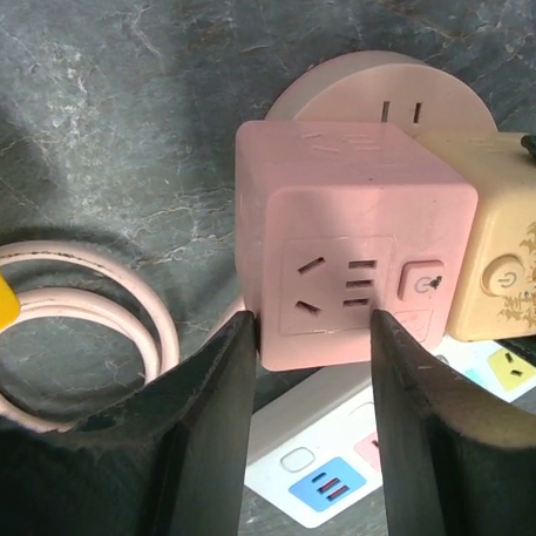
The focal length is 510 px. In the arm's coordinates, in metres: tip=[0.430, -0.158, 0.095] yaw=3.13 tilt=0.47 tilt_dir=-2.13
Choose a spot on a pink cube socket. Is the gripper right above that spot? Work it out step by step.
Pink cube socket: at (347, 259)
Where the gripper would land: (311, 319)
Gap right in the picture: about 0.009 m
Gap up in the picture: about 0.022 m
Picture right, in the arm's axes = (cos(yaw), sin(yaw)) = (cos(3.13), sin(3.13)) = (-1.000, 0.012)
Picture up, in the arm's axes = (-sin(yaw), cos(yaw)) = (-0.012, -1.000)
Move = gap right * picture right + gap up * picture up = 0.009 * (-1.000, 0.012) + 0.022 * (-0.012, -1.000) = (-0.009, -0.022) m
Target = tip + move = (0.430, -0.158) + (-0.009, -0.022) = (0.421, -0.180) m
Length of the move = sqrt((-0.009)^2 + (-0.022)^2) = 0.024 m
Lined up (within 0.02 m)? 0.024 >= 0.02, so no
